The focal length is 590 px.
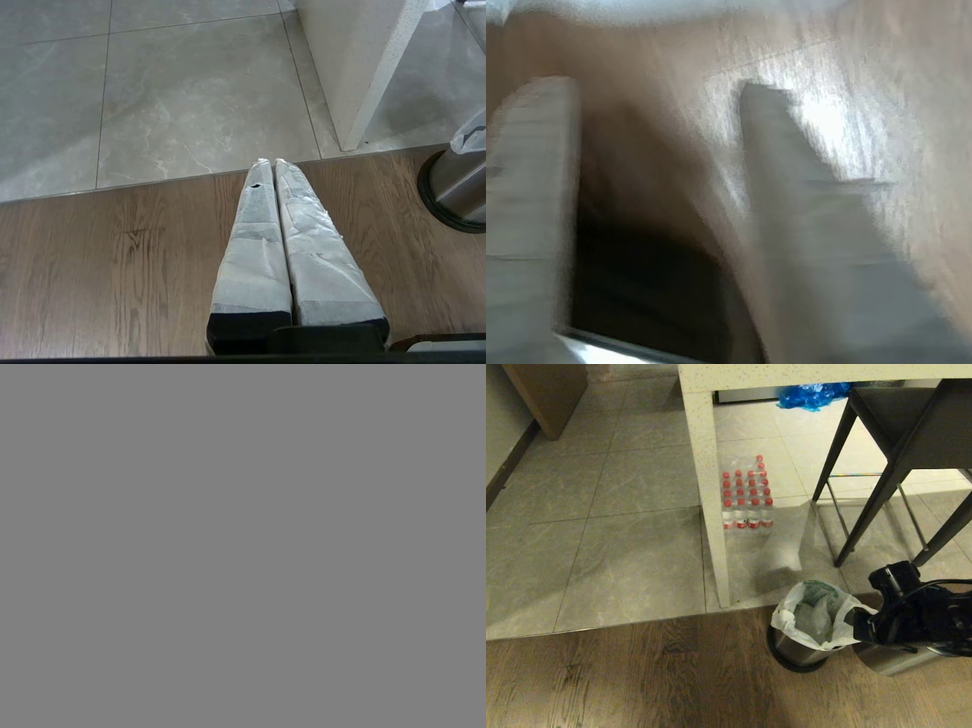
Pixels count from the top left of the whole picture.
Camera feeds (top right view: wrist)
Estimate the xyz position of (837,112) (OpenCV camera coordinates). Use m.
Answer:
(0.102, -0.069, 0.610)

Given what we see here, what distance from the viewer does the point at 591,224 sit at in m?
0.652

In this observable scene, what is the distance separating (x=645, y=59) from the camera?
546 mm

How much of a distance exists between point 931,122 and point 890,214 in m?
0.116

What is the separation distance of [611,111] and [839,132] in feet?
0.752

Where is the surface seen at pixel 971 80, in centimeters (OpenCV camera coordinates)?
(22.4, -9.8, 61.1)

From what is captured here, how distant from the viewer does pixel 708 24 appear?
0.533 m

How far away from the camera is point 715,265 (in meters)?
0.691

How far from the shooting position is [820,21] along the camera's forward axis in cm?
54.7

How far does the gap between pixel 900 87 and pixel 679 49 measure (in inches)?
8.50

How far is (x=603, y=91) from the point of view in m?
0.561

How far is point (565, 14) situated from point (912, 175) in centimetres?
39.7

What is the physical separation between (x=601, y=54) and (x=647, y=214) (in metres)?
0.200

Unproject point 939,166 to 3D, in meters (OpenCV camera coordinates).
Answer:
(0.211, -0.018, 0.669)

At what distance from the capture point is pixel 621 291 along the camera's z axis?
54.5 cm

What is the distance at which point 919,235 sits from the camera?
724mm

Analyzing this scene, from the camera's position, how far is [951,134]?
0.646 meters
